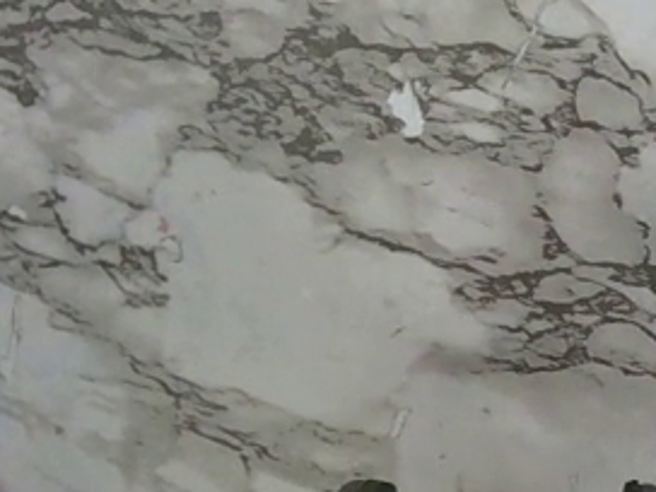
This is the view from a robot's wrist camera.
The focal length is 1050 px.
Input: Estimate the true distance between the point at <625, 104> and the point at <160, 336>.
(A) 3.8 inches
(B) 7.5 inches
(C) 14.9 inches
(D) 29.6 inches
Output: A
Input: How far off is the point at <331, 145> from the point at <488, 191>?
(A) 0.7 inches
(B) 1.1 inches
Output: B
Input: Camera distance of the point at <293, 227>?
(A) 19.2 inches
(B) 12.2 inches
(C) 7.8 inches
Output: C
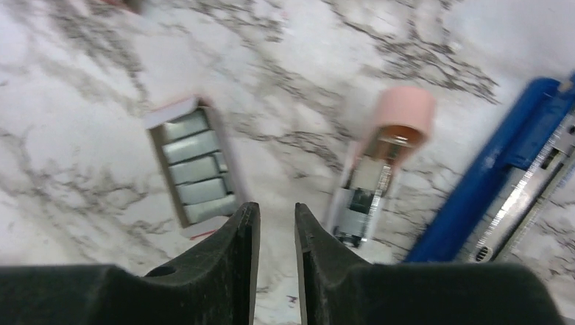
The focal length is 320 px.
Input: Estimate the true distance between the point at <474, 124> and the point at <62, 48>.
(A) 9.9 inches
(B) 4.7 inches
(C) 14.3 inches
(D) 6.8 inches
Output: A
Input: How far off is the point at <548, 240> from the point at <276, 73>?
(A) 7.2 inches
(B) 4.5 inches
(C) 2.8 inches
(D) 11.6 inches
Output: A
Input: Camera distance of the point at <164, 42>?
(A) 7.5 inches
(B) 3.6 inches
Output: A
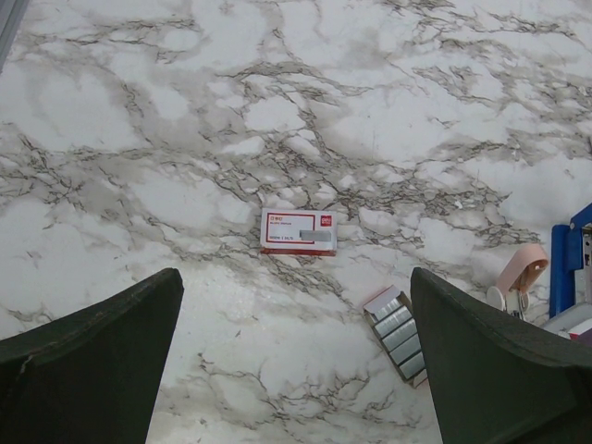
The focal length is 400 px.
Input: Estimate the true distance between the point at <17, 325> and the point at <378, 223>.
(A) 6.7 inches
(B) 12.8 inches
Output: B
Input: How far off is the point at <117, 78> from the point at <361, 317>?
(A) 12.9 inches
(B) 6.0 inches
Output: A
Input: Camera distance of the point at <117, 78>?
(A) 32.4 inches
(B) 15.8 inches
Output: B
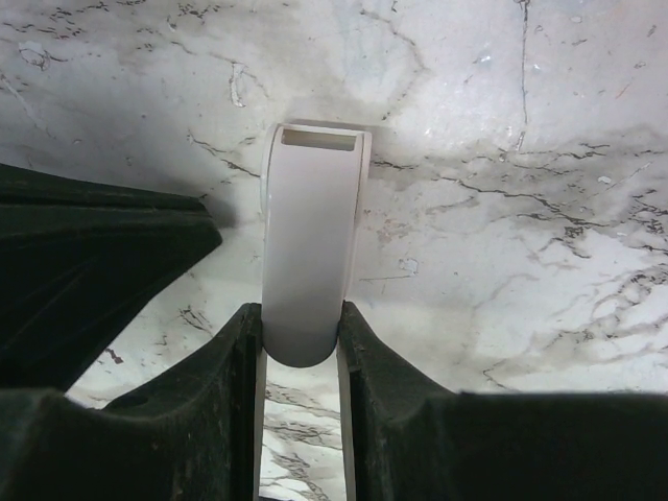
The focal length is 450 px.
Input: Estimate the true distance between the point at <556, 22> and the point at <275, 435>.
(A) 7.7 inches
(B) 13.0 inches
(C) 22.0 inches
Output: A
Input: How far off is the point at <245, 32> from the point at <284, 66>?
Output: 0.5 inches
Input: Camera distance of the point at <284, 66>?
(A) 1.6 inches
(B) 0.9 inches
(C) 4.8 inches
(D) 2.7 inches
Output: C
